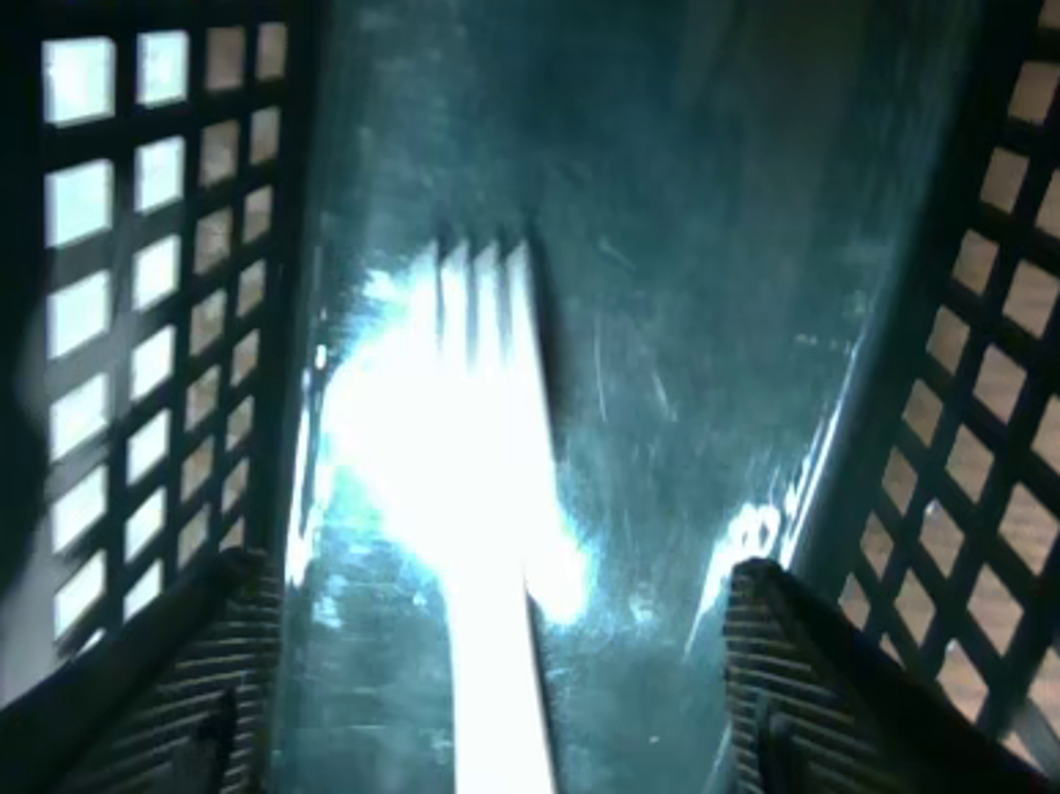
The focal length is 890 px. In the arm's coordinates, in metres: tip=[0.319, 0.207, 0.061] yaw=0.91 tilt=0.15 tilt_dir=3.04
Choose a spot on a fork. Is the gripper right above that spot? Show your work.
Fork: at (483, 381)
Spot straight below the gripper: (527, 374)
Gap right in the image ≈ -0.008 m
Gap up in the image ≈ -0.001 m
Image right, in the arm's axes = (cos(yaw), sin(yaw)) = (cos(0.91), sin(0.91)) = (0.614, 0.790)
Image up, in the arm's axes = (-sin(yaw), cos(yaw)) = (-0.790, 0.614)
Move = gap right × image right + gap up × image up = -0.008 × (0.614, 0.790) + (-0.001) × (-0.790, 0.614) = (-0.004, -0.007) m
Target = tip + move = (0.319, 0.207) + (-0.004, -0.007) = (0.315, 0.200) m
Distance to move = √((-0.004)² + (-0.007)²) = 0.008 m
Lined up (within 0.02 m)? 0.008 < 0.02, so yes
